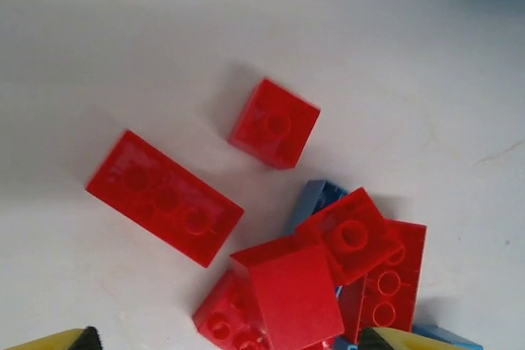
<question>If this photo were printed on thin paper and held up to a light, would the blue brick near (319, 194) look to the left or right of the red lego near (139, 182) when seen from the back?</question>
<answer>left</answer>
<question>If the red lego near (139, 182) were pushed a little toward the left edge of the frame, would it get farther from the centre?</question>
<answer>yes</answer>
